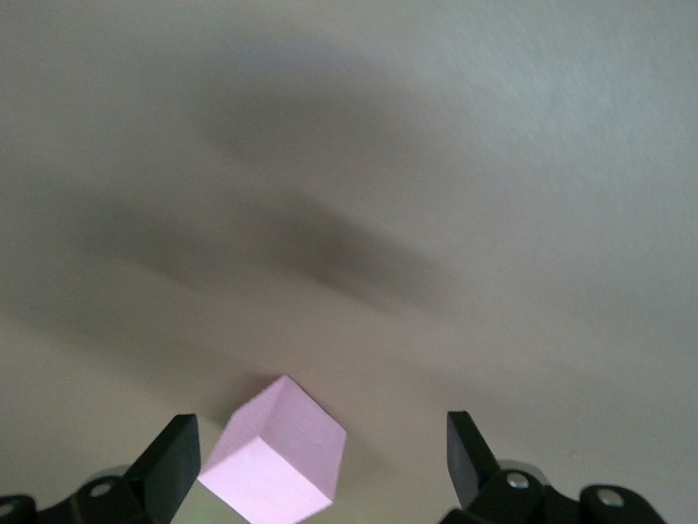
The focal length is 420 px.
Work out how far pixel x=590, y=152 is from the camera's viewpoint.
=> Its depth is about 21.0 centimetres.
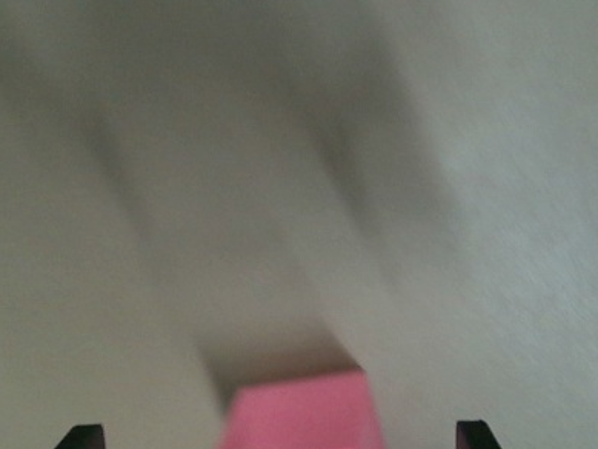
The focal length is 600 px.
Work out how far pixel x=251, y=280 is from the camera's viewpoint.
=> Its depth is about 26.1 centimetres.
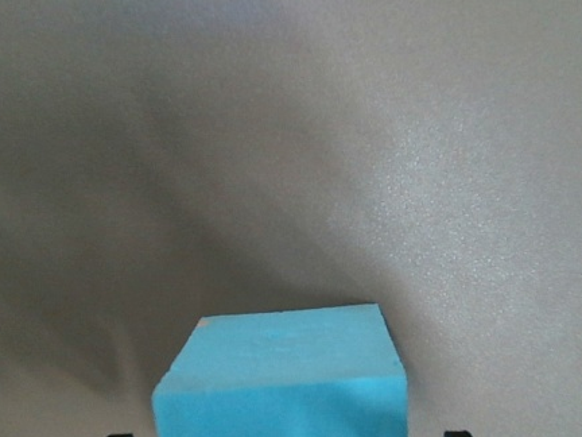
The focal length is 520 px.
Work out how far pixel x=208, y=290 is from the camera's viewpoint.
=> Its depth is about 17.6 centimetres.
